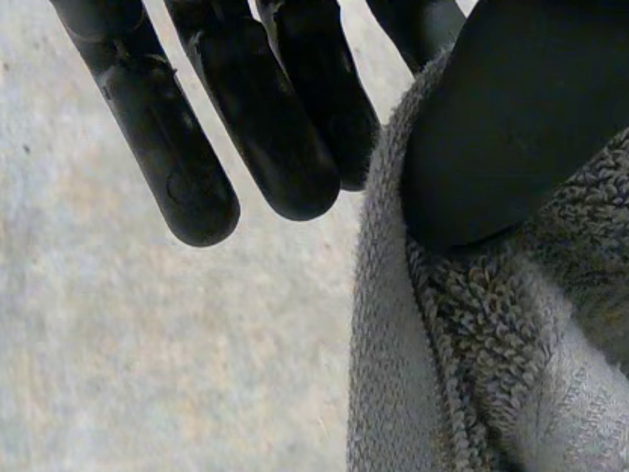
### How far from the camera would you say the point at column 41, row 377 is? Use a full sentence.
The point at column 41, row 377 sits 64.4 centimeters from the camera.

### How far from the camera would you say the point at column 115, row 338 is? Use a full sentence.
The point at column 115, row 338 sits 65.5 centimeters from the camera.

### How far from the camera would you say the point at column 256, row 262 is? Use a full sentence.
The point at column 256, row 262 sits 67.9 centimeters from the camera.

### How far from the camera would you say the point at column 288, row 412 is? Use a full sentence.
The point at column 288, row 412 sits 66.7 centimeters from the camera.

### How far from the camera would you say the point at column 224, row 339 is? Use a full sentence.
The point at column 224, row 339 sits 66.7 centimeters from the camera.

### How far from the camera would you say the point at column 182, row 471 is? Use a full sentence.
The point at column 182, row 471 sits 65.0 centimeters from the camera.

